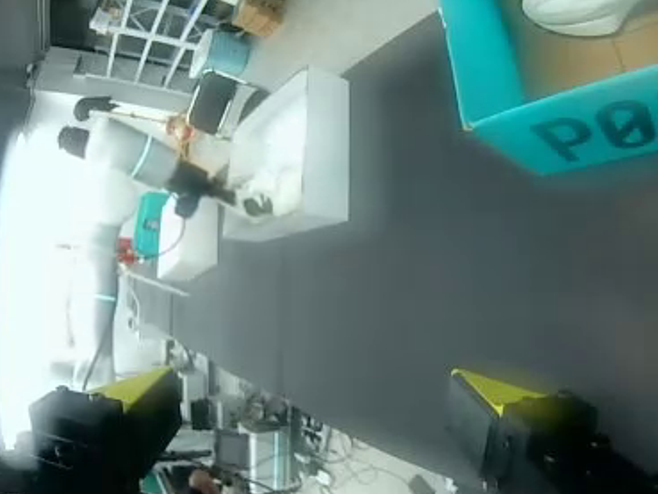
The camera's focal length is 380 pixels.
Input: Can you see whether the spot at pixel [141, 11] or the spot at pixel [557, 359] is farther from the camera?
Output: spot at pixel [141, 11]
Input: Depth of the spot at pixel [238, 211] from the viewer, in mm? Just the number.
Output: 793
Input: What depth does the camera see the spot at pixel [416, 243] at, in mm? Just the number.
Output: 537
